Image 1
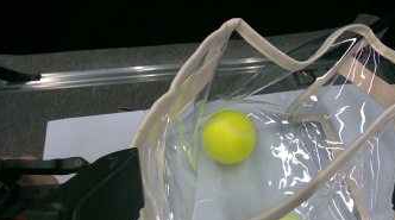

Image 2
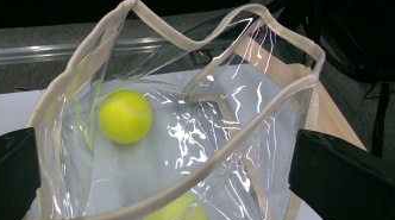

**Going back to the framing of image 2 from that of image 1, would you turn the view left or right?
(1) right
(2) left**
(1) right

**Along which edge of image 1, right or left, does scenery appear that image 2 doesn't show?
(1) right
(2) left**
(2) left

